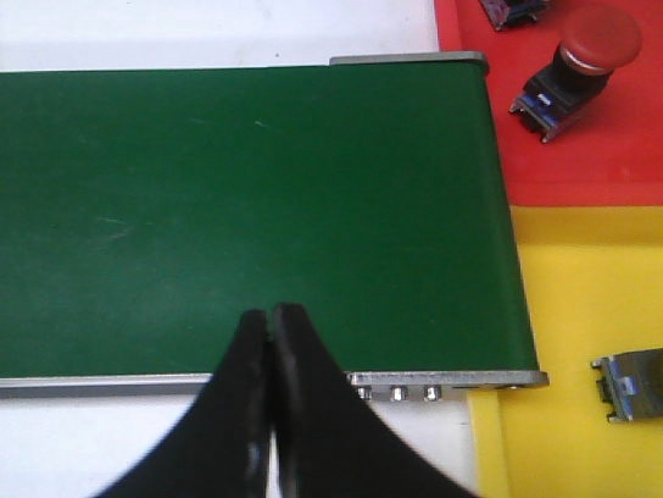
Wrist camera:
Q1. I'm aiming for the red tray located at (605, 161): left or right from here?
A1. right

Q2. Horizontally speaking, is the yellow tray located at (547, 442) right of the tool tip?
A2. yes

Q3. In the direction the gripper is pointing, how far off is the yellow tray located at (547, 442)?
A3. 134 millimeters

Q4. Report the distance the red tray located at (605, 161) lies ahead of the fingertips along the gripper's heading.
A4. 240 millimeters

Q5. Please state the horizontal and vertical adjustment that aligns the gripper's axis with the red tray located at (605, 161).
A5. right by 191 millimeters, down by 37 millimeters

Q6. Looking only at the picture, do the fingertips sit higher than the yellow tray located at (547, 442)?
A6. yes

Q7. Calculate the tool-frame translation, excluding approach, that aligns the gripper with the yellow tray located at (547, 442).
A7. right by 130 millimeters, down by 145 millimeters

